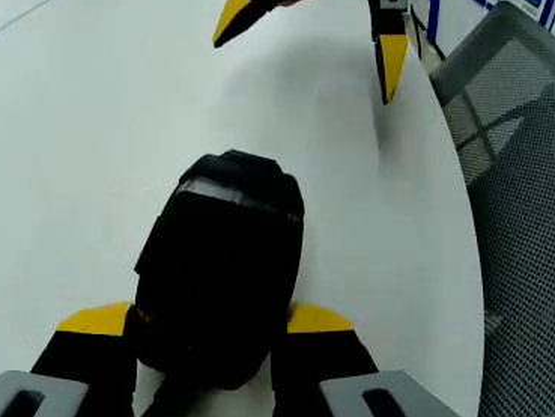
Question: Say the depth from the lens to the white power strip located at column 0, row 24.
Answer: Depth: 0.272m.

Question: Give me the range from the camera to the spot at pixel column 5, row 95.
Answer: That's 0.202m.

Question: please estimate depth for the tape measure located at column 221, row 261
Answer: The tape measure located at column 221, row 261 sits about 0.081m away.

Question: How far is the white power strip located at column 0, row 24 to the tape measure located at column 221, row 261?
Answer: That's roughly 0.510m.

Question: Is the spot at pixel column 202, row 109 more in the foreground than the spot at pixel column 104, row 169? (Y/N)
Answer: N

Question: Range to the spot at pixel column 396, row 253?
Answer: Roughly 0.206m from the viewpoint.

